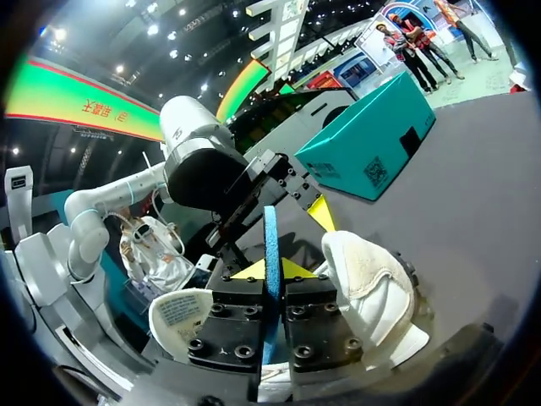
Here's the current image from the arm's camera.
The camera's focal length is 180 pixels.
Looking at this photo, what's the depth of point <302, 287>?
8cm
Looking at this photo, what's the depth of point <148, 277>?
106cm
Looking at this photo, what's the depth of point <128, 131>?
407cm
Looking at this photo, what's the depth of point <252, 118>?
254cm
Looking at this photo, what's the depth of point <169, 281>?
112cm
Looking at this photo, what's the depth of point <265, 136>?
252cm
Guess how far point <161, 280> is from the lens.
109cm
